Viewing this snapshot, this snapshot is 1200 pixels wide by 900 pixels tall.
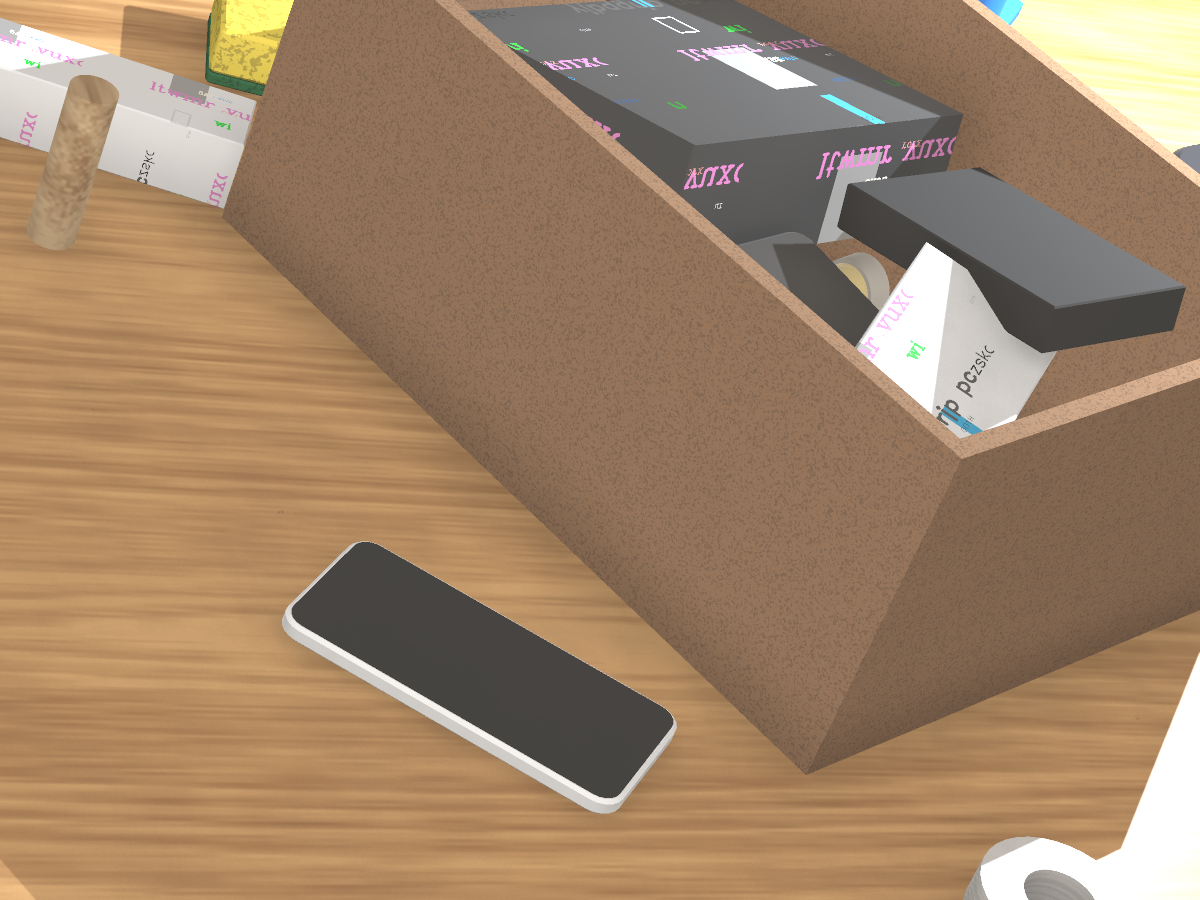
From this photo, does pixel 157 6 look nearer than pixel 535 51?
No

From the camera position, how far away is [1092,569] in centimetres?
157.7

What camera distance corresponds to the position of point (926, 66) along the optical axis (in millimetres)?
1755

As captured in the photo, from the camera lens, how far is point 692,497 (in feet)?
4.975

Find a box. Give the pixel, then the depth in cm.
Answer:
(1016, 257), 159.9 cm

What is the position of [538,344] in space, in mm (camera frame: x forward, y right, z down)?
(1561, -26, -45)

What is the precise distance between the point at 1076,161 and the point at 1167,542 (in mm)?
198

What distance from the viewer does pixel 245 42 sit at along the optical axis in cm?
176.6

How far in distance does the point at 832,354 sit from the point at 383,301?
0.855 ft

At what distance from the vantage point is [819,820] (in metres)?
1.484

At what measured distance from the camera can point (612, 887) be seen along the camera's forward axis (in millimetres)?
1409

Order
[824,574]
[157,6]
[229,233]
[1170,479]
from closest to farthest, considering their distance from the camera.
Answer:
[824,574] → [1170,479] → [229,233] → [157,6]

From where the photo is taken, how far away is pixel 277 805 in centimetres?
138.3

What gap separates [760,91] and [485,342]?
191mm

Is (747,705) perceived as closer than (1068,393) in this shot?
Yes

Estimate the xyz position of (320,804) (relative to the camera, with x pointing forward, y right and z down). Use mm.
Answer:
(1391, -107, 135)

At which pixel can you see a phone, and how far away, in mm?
(481, 676), 1472 mm

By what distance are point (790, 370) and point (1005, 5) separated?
2.328 ft

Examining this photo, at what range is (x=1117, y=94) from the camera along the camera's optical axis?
2.101 meters
